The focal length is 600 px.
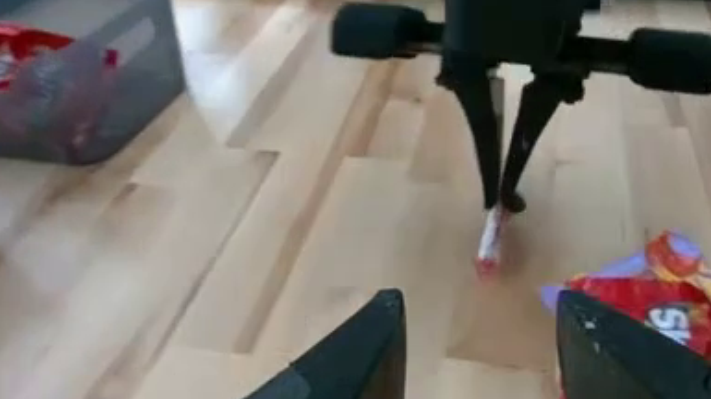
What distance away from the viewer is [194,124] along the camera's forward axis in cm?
44.2

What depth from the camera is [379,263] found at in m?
0.315

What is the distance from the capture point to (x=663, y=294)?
238mm

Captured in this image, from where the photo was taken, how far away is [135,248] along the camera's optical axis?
13.69 inches

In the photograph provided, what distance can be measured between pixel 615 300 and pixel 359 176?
0.179 metres

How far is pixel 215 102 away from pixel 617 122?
291 millimetres

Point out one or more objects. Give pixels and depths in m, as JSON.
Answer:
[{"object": "stick", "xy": [492, 244], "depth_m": 0.306}]

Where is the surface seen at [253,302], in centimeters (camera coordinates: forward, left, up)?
(30.6, 5.0, -5.1)

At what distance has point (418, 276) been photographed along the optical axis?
0.305m

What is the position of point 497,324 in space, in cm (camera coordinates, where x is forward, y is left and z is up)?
(27.5, -6.7, -5.9)

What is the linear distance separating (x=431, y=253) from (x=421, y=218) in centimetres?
2.9

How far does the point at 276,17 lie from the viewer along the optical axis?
574mm

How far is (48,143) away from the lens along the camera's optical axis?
16.11 inches

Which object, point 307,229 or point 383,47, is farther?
point 307,229

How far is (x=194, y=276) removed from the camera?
32.5 cm

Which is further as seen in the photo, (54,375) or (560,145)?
(560,145)

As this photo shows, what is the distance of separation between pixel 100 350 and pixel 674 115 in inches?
14.66

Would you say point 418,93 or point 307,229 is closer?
point 307,229
